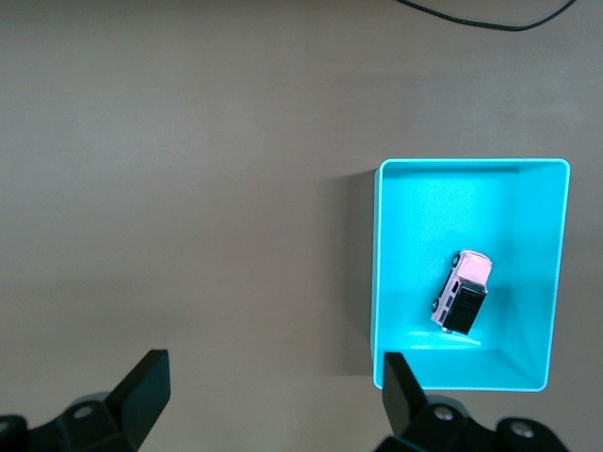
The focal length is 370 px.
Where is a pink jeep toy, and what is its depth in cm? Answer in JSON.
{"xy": [455, 310], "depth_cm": 53.4}
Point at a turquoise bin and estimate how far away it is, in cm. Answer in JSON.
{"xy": [499, 207], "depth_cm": 55.6}
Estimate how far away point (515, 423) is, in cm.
9.9
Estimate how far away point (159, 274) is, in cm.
59.8
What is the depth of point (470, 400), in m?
0.614
